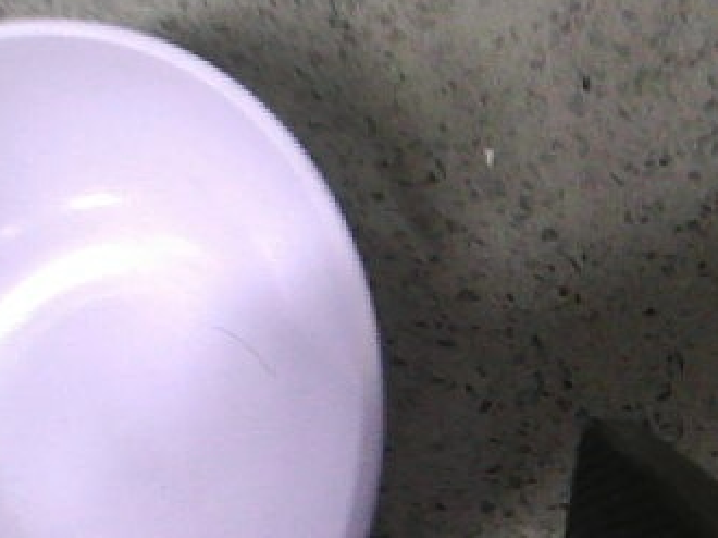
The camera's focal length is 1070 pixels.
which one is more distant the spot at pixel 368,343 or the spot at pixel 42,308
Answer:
spot at pixel 42,308
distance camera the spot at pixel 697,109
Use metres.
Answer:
0.200
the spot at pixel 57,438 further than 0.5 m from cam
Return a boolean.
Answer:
false
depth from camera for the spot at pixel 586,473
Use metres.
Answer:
0.117
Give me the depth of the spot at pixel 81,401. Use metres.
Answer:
0.203
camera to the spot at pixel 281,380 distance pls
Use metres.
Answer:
0.197
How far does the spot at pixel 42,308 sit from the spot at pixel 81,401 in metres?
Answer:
0.019
